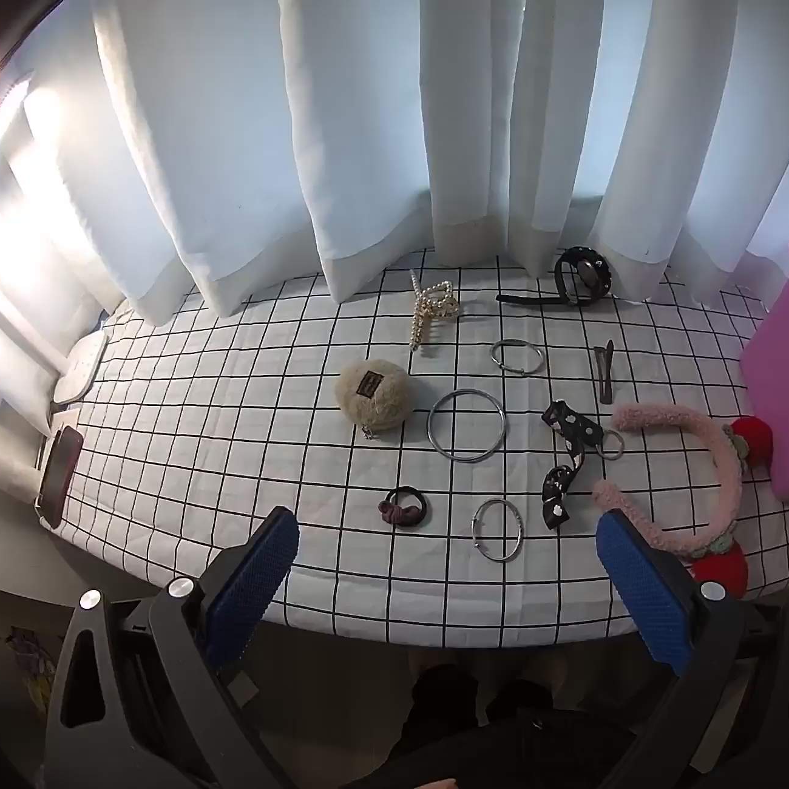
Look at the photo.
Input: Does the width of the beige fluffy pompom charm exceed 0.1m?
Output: No.
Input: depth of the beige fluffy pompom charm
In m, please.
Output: 0.317m.
